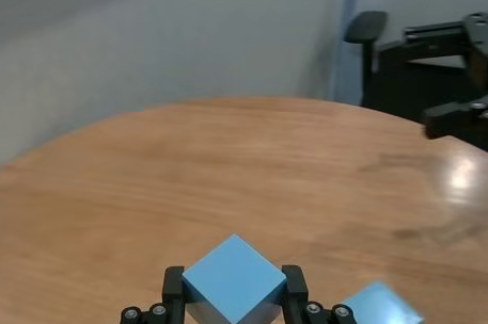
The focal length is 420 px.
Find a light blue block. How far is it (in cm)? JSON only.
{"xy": [235, 286], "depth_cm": 15.3}
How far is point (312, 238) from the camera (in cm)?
33.5
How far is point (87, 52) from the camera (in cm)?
52.5
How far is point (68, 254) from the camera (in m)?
0.349
